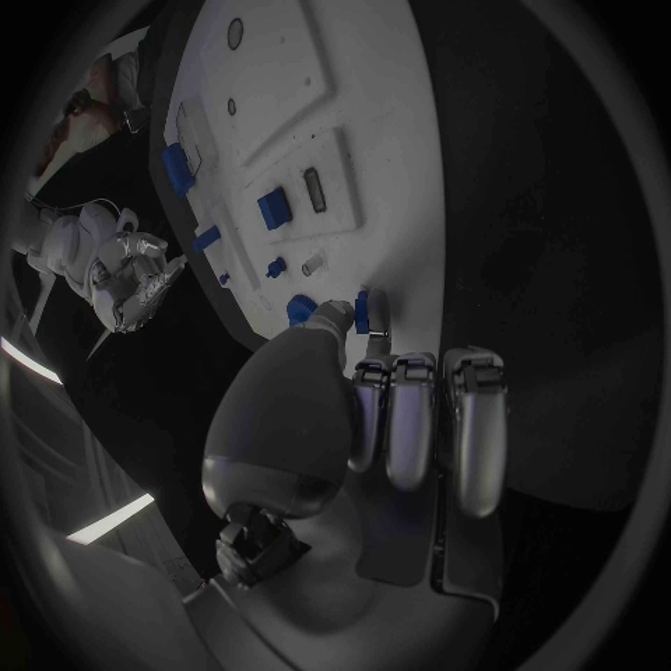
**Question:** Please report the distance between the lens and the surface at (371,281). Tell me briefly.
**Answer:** Roughly 14.0 cm.

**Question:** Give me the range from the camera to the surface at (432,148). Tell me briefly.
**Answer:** 6.7 cm, roughly.

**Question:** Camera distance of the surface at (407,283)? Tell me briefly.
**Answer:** About 12.2 cm.

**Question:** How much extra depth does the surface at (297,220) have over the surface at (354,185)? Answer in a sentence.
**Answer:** The surface at (297,220) sits 3.4 cm further back.

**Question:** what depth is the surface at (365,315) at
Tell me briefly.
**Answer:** Maybe 13.2 cm.

